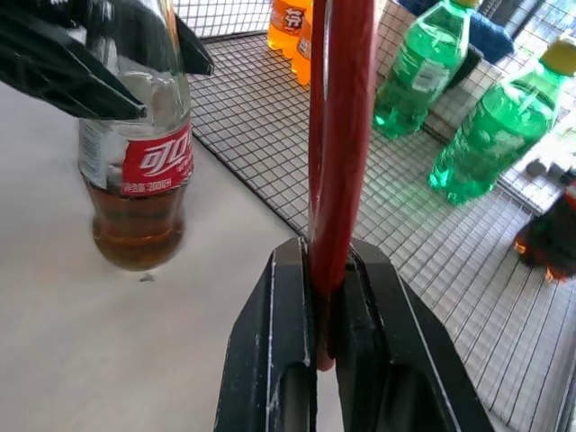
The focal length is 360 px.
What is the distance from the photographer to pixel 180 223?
23.8cm

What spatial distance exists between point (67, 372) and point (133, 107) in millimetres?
139

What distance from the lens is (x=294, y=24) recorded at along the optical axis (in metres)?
0.406

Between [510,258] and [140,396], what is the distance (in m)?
0.330

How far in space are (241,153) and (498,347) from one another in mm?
256

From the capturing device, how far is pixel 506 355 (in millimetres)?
259

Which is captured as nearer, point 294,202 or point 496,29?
point 294,202

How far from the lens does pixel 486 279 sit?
0.305m

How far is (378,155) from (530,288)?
7.43 inches

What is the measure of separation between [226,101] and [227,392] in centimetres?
33.8

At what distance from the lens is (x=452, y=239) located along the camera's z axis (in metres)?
0.328

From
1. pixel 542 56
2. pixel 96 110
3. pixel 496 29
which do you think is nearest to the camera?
pixel 96 110

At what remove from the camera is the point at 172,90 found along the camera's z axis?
15.7 cm

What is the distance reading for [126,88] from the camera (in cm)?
14.2

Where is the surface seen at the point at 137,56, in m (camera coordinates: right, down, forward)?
(-0.059, -0.064, 0.142)

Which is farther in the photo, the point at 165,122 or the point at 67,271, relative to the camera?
the point at 67,271

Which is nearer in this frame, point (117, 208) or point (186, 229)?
point (117, 208)

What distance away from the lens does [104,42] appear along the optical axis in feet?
0.435

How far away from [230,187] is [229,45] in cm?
22.9

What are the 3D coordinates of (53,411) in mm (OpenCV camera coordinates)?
(-111, 94, 168)

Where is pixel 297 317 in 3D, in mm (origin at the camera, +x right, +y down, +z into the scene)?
(2, 18, 61)

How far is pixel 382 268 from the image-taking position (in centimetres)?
7.1

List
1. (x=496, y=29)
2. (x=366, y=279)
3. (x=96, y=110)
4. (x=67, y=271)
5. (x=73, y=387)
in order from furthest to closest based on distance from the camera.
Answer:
(x=496, y=29) → (x=67, y=271) → (x=73, y=387) → (x=96, y=110) → (x=366, y=279)
